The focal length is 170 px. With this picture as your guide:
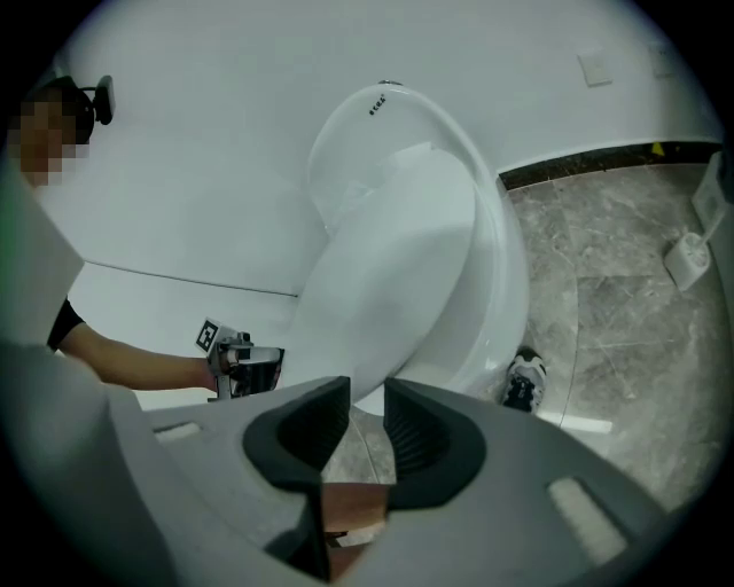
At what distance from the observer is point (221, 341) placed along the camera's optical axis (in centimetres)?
26.0

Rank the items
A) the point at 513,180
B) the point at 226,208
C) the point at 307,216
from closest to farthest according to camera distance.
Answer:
the point at 513,180, the point at 226,208, the point at 307,216

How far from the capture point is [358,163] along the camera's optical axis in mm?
360

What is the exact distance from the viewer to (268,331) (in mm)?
832

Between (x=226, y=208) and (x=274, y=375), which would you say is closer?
(x=274, y=375)

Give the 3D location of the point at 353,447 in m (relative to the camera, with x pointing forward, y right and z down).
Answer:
(0.739, -0.077, 0.828)

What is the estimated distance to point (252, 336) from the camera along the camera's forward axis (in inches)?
30.91

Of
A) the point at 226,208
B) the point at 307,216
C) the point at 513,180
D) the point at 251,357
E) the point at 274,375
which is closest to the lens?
the point at 251,357

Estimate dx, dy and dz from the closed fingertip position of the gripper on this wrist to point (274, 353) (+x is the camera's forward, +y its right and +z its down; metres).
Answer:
(0.155, -0.150, 0.050)

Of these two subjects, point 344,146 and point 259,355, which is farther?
point 344,146

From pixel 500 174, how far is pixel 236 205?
122.8 cm

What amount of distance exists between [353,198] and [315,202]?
0.122 m

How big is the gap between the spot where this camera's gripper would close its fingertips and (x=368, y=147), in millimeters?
433

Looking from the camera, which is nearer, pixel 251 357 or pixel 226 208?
pixel 251 357

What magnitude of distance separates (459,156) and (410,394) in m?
0.310

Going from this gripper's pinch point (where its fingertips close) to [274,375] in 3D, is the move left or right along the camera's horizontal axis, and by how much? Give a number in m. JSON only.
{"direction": "left", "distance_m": 0.167}

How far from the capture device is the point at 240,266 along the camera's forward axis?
753 mm

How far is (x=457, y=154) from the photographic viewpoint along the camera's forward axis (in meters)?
0.207

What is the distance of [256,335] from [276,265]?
0.384 meters

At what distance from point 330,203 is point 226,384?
1.635 feet

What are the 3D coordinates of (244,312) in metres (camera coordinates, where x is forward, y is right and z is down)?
(0.766, -0.623, 0.102)

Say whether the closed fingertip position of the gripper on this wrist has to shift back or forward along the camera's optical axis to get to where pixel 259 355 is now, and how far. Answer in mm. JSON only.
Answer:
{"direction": "forward", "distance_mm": 144}

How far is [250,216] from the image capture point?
76.7cm

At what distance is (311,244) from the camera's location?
0.967 metres

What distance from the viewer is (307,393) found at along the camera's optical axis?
77 mm

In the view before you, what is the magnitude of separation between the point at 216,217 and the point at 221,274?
297 mm

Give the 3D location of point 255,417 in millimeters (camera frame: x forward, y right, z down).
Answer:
(50, -43, 48)
